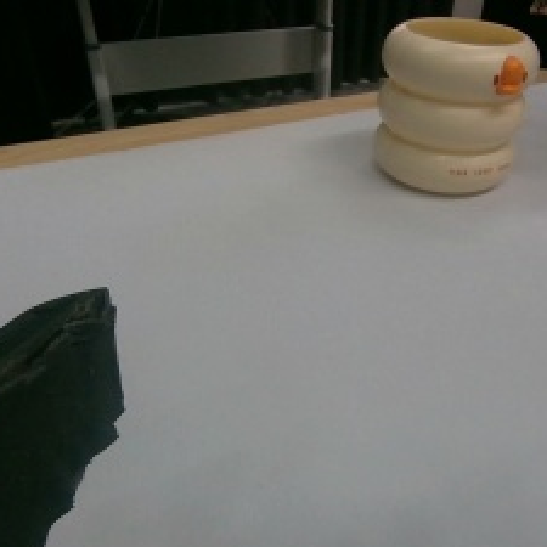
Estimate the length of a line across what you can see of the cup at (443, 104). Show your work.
Real span ~ 9.3 cm
Edge pixels: (381, 100), (521, 111)
Span in the image = sqrt((521 - 381)**2 + (111 - 100)**2) = 140 px
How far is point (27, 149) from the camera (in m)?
0.446
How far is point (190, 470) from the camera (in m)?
0.194
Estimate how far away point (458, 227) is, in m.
0.342
